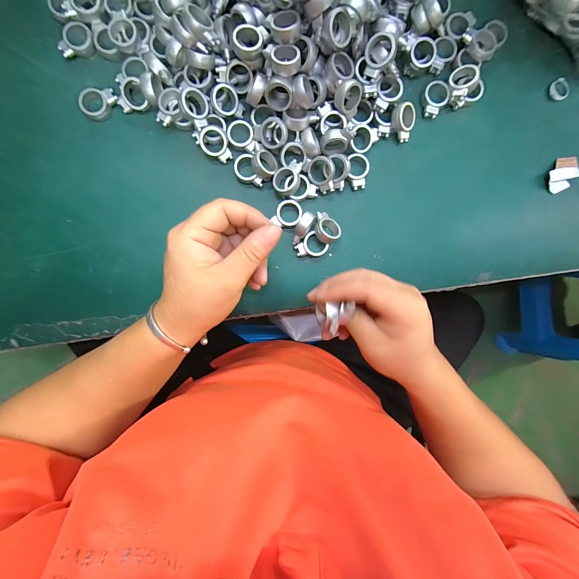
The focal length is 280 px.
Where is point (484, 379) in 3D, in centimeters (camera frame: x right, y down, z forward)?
(76.1, 35.1, 107.9)

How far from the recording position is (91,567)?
112 millimetres

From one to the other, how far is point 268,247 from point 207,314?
67 millimetres

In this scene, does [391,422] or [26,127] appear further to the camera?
[26,127]

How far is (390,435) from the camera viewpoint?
0.736ft

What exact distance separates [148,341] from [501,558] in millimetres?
249

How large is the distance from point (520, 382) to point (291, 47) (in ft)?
4.307

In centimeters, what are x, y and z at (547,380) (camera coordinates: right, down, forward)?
(93.1, 32.9, 99.8)

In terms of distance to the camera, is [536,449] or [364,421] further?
[536,449]

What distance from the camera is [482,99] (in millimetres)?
293

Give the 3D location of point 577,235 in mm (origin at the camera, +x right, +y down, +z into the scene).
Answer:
(319, -59, 306)

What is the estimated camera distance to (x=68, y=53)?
26.1 centimetres

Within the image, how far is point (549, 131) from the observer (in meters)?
0.298

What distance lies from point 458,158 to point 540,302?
0.844 m

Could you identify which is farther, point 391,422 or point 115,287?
point 115,287

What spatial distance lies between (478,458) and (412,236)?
21.5 centimetres

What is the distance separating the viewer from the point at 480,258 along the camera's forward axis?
11.84 inches

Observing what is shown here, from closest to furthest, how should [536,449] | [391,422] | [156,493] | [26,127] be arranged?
[156,493]
[391,422]
[26,127]
[536,449]

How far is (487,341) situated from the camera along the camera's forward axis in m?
1.054

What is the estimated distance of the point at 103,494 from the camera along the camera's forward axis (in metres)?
0.136

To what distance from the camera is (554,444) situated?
1.033 m

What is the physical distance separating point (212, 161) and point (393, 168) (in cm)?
18.6

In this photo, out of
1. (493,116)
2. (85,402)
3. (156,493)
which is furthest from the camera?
(493,116)
